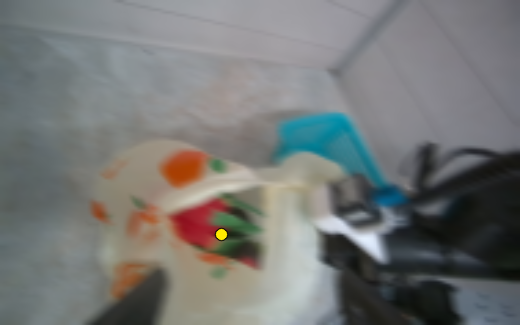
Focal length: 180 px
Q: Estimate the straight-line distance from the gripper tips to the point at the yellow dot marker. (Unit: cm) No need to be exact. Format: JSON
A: {"estimate_cm": 17}
